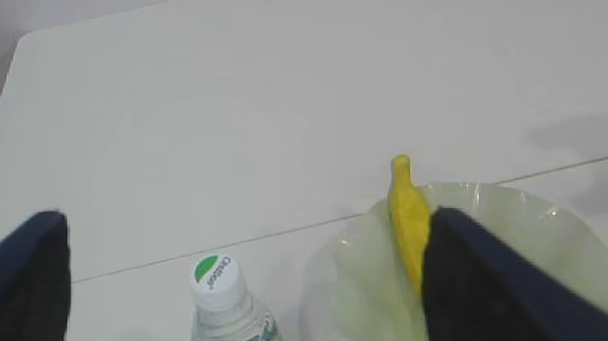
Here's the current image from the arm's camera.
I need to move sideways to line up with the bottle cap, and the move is 1.2 centimetres left.
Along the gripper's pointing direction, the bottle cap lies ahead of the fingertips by 21.0 centimetres.
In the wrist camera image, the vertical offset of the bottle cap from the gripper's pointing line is 17.4 centimetres down.
